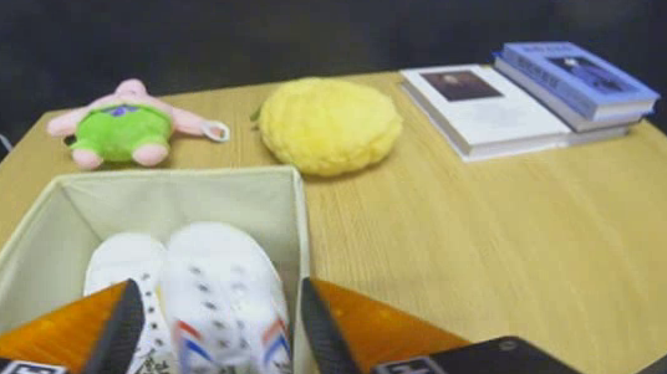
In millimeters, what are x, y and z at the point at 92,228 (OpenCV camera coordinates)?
(-193, 43, 291)

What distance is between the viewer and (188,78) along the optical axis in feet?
2.599

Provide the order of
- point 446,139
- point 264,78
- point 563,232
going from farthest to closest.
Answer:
1. point 264,78
2. point 446,139
3. point 563,232

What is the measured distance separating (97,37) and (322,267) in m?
0.705

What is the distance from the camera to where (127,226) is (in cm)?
29.1

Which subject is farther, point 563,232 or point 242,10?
point 242,10

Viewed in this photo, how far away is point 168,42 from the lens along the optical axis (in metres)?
0.728

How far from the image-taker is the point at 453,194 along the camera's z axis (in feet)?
1.546

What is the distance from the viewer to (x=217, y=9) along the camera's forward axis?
0.703 meters

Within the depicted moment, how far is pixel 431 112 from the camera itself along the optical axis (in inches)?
23.92

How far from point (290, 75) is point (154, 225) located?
2.047ft

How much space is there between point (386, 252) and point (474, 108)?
315 mm

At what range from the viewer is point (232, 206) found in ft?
0.922

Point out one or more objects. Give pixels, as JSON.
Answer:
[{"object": "open storage box", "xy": [285, 206]}]

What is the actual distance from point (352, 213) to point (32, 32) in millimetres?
780

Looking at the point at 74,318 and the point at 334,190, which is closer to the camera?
the point at 74,318

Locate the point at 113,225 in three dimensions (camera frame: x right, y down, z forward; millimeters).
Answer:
(-171, 39, 289)

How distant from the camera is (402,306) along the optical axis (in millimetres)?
353
